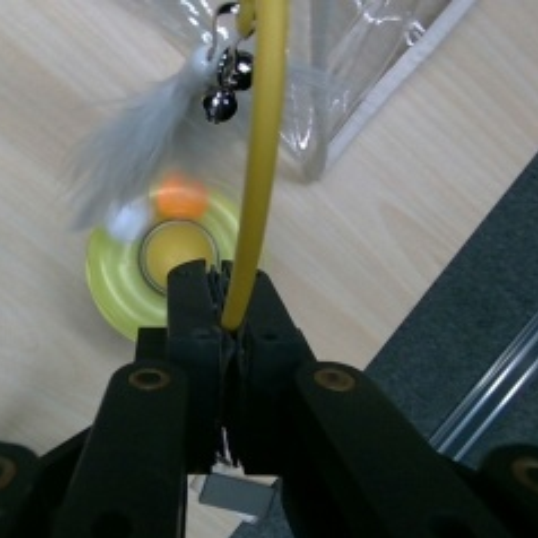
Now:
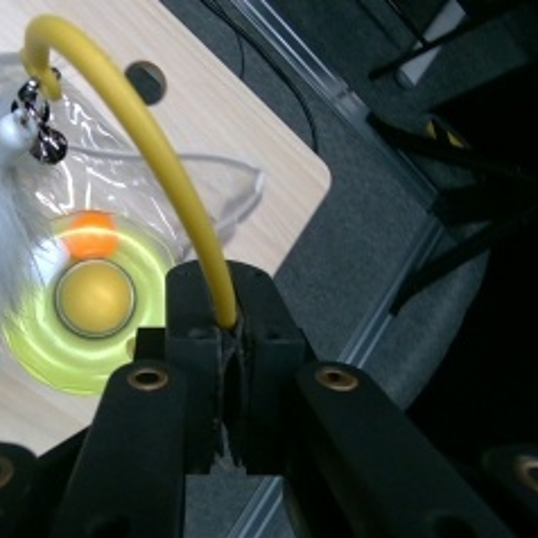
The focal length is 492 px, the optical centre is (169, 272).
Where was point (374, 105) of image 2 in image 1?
out of view
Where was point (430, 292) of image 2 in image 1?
out of view
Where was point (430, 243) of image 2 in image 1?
out of view
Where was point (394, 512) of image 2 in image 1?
on the gripper
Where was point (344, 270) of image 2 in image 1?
out of view
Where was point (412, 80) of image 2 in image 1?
out of view
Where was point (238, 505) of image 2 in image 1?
hidden
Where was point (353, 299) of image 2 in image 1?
out of view
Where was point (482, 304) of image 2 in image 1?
out of view
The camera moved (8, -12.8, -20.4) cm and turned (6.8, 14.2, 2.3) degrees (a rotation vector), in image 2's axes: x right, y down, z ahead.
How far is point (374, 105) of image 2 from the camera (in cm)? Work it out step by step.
Match in image 1: out of view, so can't triangulate
Estimated depth ≈ 147.0 cm
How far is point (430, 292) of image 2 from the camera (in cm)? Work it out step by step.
Match in image 1: out of view, so can't triangulate
Estimated depth ≈ 152.7 cm
